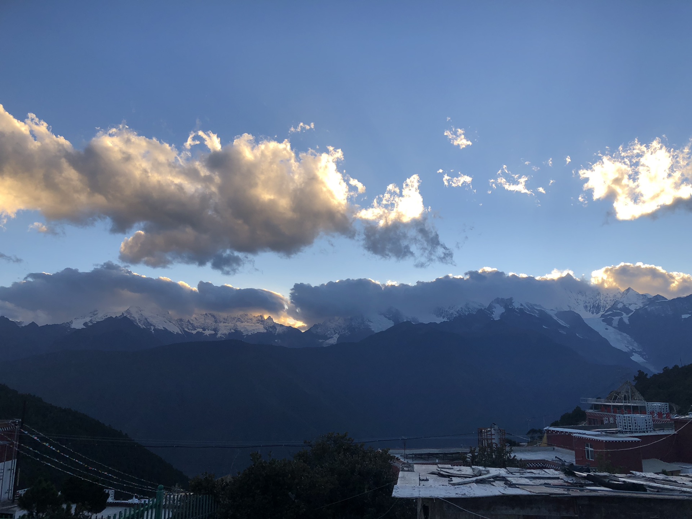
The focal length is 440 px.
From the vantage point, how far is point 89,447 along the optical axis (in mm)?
66188

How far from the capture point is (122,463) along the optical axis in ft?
226

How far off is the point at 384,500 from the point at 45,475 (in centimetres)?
3425

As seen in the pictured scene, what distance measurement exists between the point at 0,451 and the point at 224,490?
2536 cm

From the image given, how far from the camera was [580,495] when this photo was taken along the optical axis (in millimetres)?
11297

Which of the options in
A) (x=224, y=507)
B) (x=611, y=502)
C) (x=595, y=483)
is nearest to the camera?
(x=611, y=502)

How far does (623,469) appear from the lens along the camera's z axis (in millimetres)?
30250

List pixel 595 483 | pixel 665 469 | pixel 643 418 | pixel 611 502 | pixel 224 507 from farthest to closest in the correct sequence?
pixel 643 418, pixel 665 469, pixel 224 507, pixel 595 483, pixel 611 502

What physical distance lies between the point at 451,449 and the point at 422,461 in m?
22.7

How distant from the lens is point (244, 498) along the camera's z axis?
16312 mm

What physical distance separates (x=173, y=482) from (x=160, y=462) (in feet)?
18.0

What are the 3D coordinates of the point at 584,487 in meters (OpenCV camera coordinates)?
(6.88, 6.58, 12.64)

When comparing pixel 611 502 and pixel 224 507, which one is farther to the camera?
pixel 224 507

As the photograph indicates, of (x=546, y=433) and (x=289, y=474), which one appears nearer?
(x=289, y=474)

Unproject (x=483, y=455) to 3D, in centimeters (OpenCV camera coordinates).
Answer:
(1224, 1752, 3916)

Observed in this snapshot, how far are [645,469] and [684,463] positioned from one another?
27.7 feet

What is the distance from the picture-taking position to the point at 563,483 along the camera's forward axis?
13.7 m

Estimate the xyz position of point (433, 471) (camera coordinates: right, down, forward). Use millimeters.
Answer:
(3386, 8184, 16922)

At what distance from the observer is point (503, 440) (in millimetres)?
46156

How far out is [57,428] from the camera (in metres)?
65.3

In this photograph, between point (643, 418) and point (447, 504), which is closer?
point (447, 504)

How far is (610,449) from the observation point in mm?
36375

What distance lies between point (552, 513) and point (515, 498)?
1.01 meters
